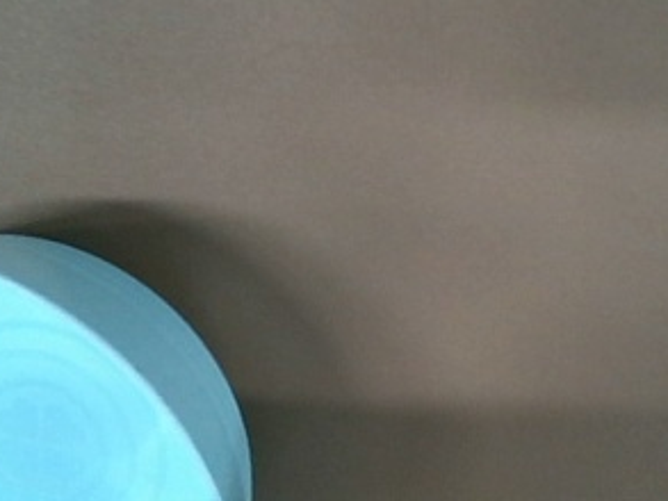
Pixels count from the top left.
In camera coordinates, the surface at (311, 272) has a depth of 17.2 cm.
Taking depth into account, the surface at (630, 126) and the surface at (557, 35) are 2.0 cm apart.
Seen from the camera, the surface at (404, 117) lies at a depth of 15.8 cm.
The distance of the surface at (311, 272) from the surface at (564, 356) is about 5.1 cm.
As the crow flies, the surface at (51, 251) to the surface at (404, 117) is 7.2 cm.
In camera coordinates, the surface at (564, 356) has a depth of 16.9 cm.
